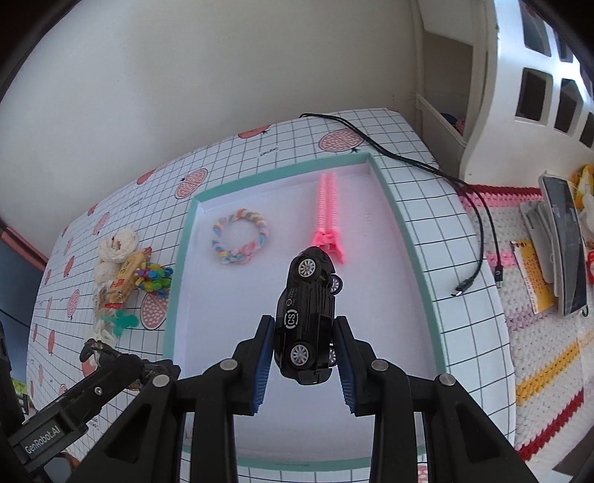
is point x=370, y=147 closer than 60 cm to the camera
Yes or no?
Answer:
Yes
point x=345, y=422 vs point x=304, y=148, which is further away
Answer:
Point x=304, y=148
Point x=136, y=142 and point x=421, y=184: which is further from the camera?
Answer:
Point x=136, y=142
Please verify whether the lens is less than 50 cm from point x=278, y=225. Yes or no?
Answer:
Yes
At what distance from the camera does point x=395, y=92 appear?
Answer:
36.3 cm
